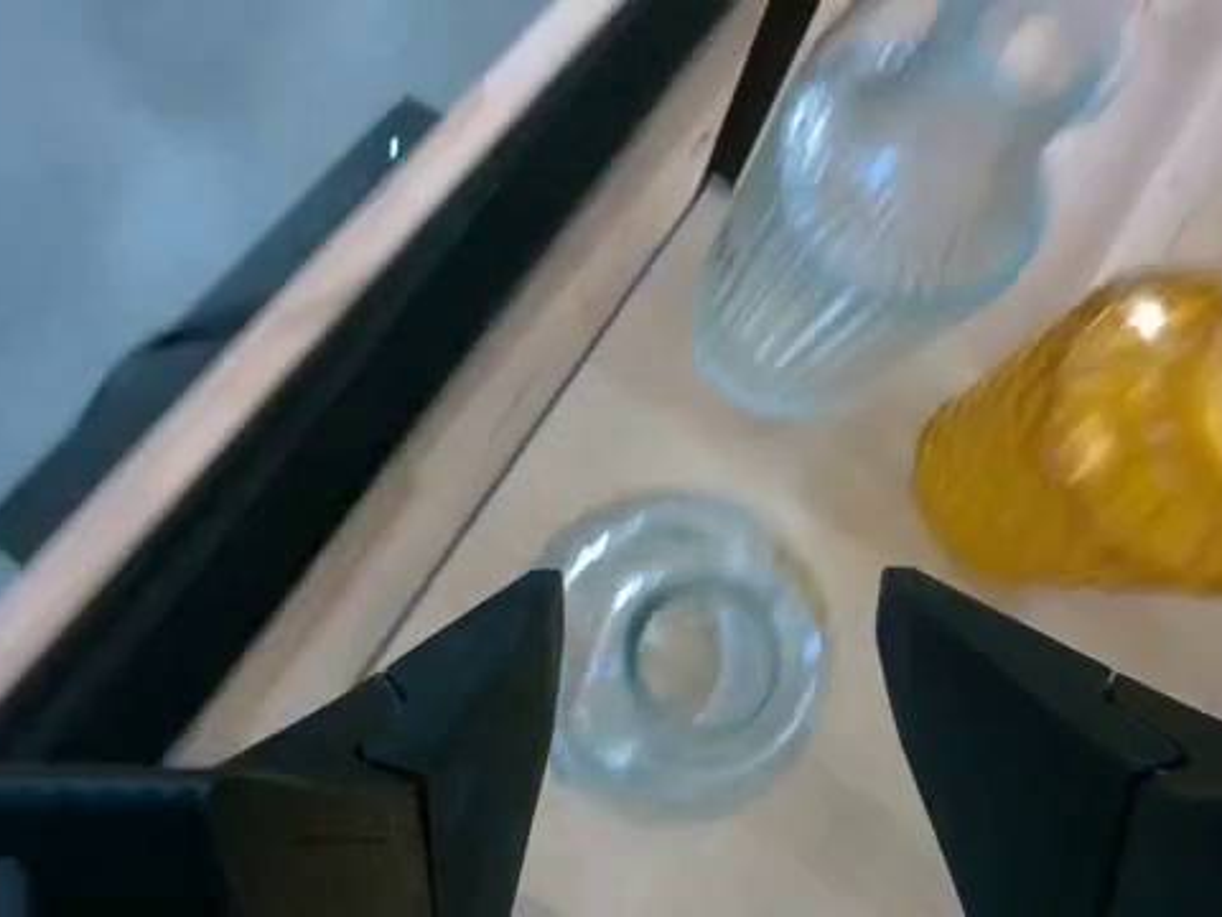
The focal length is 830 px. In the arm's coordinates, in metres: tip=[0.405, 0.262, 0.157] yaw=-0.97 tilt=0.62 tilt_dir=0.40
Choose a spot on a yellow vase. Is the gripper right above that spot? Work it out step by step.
Yellow vase: at (1157, 457)
Spot straight below the gripper: (638, 645)
Gap right in the image ≈ 0.092 m
Gap up in the image ≈ 0.032 m
Image right, in the arm's axes = (cos(yaw), sin(yaw)) = (cos(-0.97), sin(-0.97)) = (0.565, -0.825)
Image up, in the arm's axes = (-sin(yaw), cos(yaw)) = (0.825, 0.565)
Move = gap right · image right + gap up · image up = 0.092 · (0.565, -0.825) + 0.032 · (0.825, 0.565) = (0.078, -0.058) m
Goal = tip + move = (0.405, 0.262) + (0.078, -0.058) = (0.483, 0.204) m
Distance to move = √(0.078² + (-0.058)²) = 0.097 m
Lined up (within 0.02 m)? 0.097 ≥ 0.02, so no
